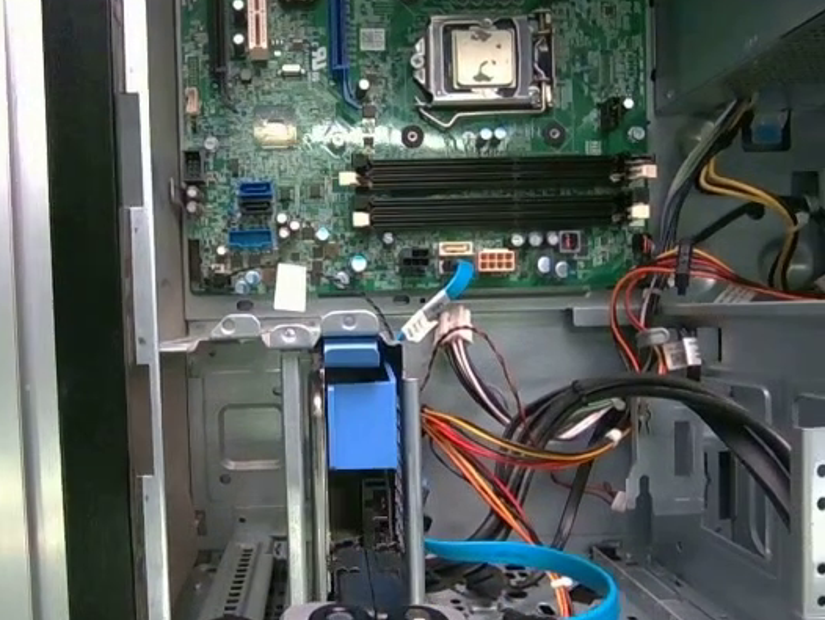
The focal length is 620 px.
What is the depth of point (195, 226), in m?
0.326
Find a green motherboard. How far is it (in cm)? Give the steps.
Position in the image: (410, 112)
Edges: (184, 123), (645, 123)
Apparent size = 645 - 184 = 461 px
Real size ≈ 24.5 cm
Depth = focal length × real size / apparent size = 620 × 24.5 / 461 = 33.0 cm
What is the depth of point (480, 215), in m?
0.323
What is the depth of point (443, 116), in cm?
32.8
